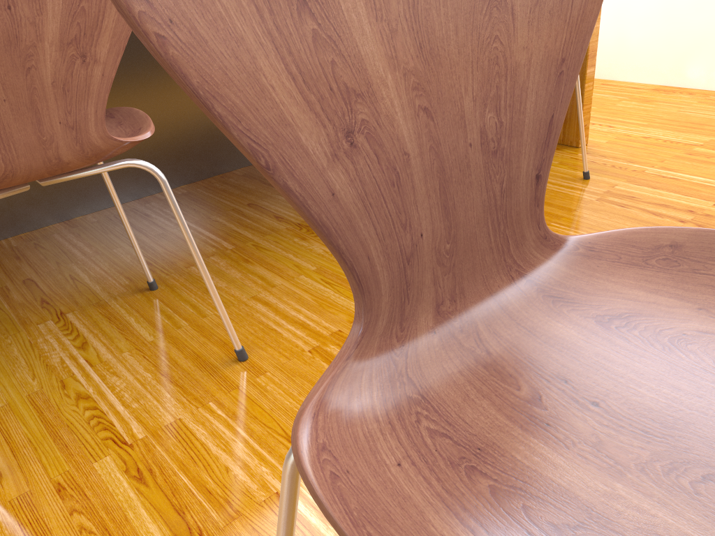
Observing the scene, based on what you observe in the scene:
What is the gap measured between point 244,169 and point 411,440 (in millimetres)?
1754

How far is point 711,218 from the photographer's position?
4.66 ft

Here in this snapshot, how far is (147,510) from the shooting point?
779 mm

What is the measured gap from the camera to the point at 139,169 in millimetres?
1789

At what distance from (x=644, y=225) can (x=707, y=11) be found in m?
1.49

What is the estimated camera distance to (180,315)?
120 centimetres

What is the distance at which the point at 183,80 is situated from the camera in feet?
0.88

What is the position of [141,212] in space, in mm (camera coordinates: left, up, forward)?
(599, 154, 1715)

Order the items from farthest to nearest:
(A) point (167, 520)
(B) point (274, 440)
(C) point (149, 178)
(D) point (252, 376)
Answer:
1. (C) point (149, 178)
2. (D) point (252, 376)
3. (B) point (274, 440)
4. (A) point (167, 520)

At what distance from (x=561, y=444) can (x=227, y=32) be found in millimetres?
265

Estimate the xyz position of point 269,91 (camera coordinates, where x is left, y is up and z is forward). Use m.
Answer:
(0.04, 0.08, 0.30)

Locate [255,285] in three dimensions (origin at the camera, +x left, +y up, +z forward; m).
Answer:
(0.21, -0.04, 1.29)

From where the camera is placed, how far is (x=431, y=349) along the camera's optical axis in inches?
15.3

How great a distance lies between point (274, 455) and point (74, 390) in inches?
15.3

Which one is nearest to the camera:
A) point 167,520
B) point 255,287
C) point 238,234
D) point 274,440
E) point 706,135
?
point 167,520

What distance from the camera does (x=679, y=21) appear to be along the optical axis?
97.3 inches

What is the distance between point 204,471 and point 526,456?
612 mm

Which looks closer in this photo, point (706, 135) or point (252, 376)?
point (252, 376)

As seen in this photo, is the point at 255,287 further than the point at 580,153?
No

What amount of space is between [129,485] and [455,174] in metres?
0.66

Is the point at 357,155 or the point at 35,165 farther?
the point at 35,165

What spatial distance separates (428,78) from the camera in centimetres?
37

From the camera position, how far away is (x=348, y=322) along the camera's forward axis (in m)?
1.14
